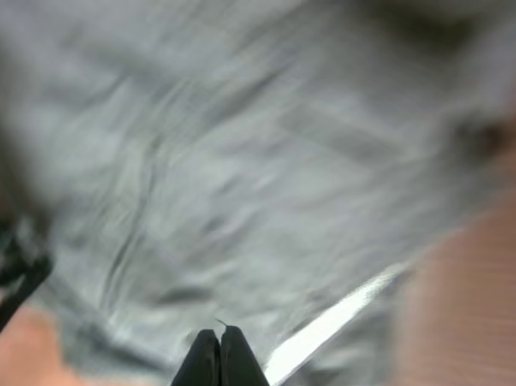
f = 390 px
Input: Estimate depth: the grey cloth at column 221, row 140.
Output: About 196 millimetres
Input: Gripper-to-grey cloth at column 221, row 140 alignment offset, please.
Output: 0 millimetres right / 24 millimetres up
